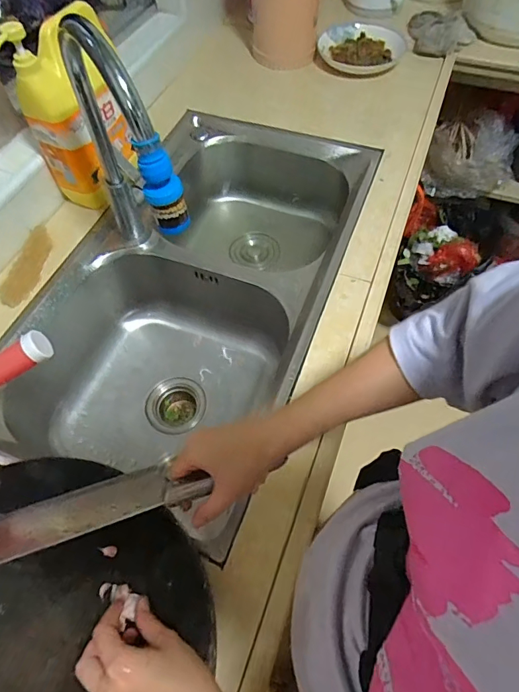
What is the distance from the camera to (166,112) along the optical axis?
4.150ft

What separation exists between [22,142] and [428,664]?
860mm

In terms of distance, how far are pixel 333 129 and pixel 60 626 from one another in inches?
45.36

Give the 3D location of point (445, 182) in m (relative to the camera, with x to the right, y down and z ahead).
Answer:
(0.547, -0.484, 1.288)

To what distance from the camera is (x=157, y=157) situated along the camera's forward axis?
45.5 centimetres

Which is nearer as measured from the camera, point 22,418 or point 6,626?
point 6,626

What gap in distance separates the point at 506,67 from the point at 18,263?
3.613 feet

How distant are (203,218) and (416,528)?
882mm

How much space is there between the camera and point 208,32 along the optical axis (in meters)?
1.01

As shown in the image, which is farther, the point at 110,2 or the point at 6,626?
the point at 110,2

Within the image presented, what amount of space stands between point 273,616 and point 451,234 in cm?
118.1

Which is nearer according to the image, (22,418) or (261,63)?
(22,418)

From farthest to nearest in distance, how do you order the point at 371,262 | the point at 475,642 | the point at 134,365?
the point at 134,365 → the point at 371,262 → the point at 475,642

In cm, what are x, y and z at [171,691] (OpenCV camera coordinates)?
(-6.8, 26.4, 35.1)

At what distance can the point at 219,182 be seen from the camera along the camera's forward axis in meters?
0.99

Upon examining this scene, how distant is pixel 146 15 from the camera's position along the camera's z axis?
40.04 inches

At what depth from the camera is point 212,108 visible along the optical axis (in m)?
1.22

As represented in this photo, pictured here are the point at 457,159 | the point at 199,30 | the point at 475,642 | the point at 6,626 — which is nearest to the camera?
the point at 475,642

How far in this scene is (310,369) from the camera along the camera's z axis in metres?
0.61

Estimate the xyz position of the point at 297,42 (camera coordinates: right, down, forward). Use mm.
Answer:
(87, -693, 984)

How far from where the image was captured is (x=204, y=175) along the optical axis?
978 millimetres

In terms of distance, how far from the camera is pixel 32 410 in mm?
659

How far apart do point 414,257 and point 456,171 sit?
0.866 feet
